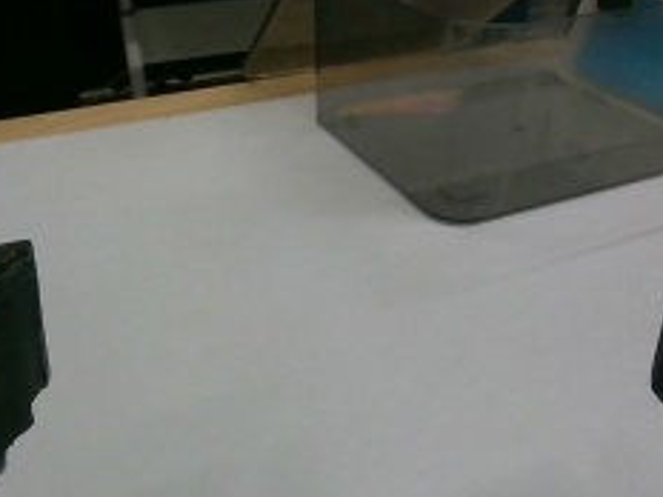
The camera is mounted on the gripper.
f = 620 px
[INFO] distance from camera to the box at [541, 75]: 28.3 cm
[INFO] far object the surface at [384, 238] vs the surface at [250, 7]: the surface at [250, 7]
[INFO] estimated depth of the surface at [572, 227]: 31.9 cm
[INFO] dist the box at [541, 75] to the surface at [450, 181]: 6.1 cm
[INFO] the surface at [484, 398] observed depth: 22.4 cm
